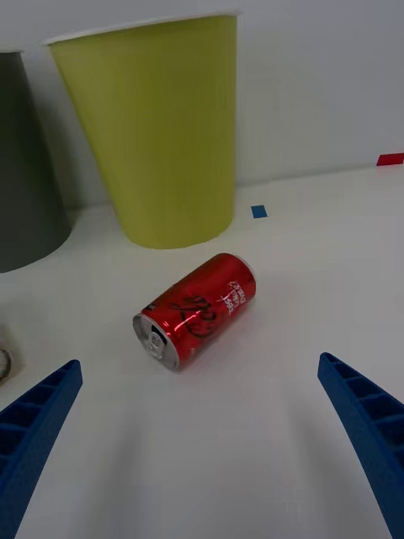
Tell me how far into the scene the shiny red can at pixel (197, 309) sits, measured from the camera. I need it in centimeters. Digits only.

25.3

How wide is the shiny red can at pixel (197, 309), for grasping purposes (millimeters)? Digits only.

57

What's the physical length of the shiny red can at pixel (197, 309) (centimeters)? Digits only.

11.2

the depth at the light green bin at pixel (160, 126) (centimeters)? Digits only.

32.7

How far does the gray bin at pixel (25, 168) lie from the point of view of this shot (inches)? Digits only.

15.4

